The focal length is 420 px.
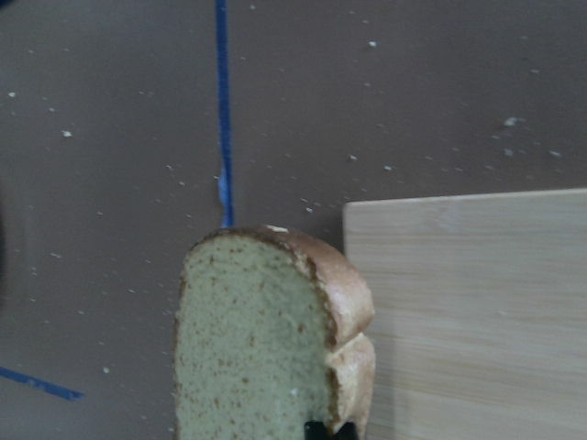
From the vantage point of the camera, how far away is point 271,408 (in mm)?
149

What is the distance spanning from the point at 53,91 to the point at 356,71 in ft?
1.03

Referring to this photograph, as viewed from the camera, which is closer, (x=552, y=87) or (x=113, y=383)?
(x=552, y=87)

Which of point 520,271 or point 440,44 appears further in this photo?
point 440,44

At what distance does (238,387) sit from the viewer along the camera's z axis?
0.16 m

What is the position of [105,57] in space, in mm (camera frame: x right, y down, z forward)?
(-161, -137, 360)

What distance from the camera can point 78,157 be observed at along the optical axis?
38.2 cm

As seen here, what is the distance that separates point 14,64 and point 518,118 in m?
0.48

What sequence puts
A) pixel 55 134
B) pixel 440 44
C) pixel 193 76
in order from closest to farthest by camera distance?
pixel 440 44
pixel 193 76
pixel 55 134

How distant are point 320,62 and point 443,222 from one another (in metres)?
0.12

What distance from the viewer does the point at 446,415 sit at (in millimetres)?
197

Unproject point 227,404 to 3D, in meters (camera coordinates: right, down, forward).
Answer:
(-0.026, 0.072, 0.164)

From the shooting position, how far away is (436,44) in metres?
0.22

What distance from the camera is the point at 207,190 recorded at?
29.9cm

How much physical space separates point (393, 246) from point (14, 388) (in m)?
0.45

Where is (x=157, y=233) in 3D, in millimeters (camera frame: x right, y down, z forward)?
(-106, 11, 327)

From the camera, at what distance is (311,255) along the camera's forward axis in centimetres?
14.3

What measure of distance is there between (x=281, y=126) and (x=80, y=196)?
0.721ft

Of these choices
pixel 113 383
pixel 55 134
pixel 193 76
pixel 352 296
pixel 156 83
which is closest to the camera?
pixel 352 296

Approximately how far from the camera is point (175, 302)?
0.32 meters

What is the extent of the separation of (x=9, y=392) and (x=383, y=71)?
19.63 inches

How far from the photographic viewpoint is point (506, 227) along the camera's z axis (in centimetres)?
18.5

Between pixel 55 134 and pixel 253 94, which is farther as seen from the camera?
pixel 55 134
